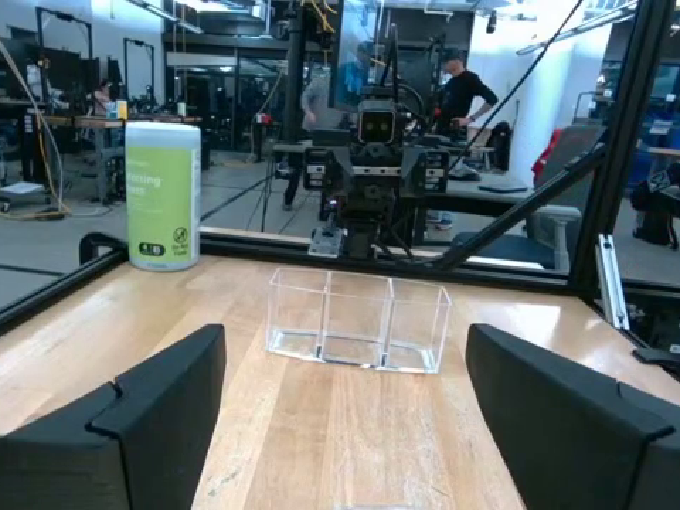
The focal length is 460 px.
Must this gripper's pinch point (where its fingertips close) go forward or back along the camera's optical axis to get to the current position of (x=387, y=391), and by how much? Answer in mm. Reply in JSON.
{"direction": "forward", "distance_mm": 324}

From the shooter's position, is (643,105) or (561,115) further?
(561,115)

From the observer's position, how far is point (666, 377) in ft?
1.711

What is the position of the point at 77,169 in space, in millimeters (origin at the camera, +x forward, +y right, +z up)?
(4578, -2748, 897)

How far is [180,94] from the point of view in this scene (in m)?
4.891

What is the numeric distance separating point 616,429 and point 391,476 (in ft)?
0.975

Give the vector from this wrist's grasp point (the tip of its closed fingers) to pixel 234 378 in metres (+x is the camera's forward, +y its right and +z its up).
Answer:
(0.312, -0.100, -0.096)

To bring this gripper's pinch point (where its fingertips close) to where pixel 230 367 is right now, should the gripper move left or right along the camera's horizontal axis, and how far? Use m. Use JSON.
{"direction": "left", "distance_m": 0.109}

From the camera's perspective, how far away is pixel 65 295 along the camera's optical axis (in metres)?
0.545

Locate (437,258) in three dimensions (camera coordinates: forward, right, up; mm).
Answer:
(753, 154, -6)

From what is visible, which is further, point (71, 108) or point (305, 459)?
point (71, 108)

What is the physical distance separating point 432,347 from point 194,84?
5.071m

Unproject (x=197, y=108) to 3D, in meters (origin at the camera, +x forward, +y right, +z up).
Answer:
(4.922, -1.563, 1.605)

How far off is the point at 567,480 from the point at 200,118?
17.091 feet

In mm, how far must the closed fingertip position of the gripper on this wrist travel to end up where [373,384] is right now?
351

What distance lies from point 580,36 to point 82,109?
15.243 ft

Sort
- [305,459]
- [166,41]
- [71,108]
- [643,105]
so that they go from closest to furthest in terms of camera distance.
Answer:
[305,459]
[643,105]
[71,108]
[166,41]

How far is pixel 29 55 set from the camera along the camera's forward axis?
3.795 metres

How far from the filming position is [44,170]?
14.091 feet

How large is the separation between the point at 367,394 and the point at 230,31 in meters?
5.292

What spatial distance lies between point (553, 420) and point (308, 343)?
1.444 feet

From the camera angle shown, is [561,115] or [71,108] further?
[561,115]

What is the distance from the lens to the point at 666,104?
4777 millimetres

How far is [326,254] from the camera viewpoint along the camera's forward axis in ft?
2.511

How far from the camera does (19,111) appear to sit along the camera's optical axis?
3.938m

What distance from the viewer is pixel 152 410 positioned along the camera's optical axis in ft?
0.216

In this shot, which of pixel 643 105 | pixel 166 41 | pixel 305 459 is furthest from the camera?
pixel 166 41
